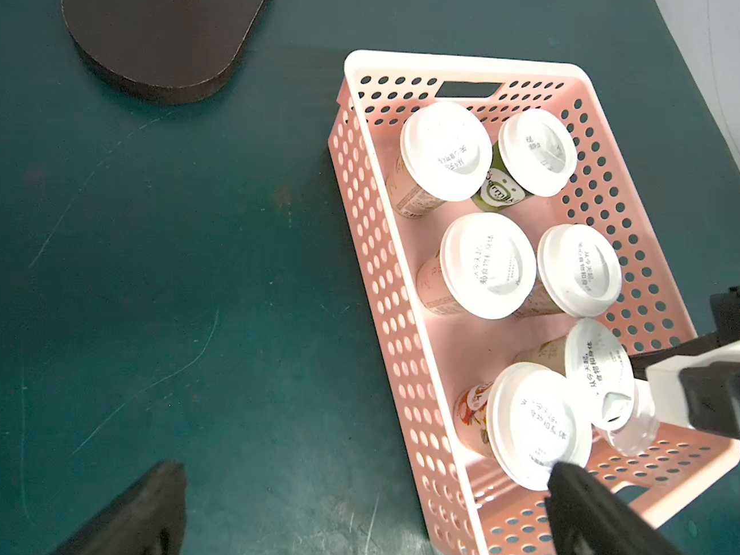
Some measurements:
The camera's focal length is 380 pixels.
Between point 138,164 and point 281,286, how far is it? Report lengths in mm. 129 millimetres.
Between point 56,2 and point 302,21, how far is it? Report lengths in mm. 188 millimetres.
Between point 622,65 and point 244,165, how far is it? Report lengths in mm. 554 millimetres.
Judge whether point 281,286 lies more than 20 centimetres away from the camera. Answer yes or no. Yes.
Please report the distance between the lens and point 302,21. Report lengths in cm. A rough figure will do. 35 centimetres.
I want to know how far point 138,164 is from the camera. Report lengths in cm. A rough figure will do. 27 centimetres.
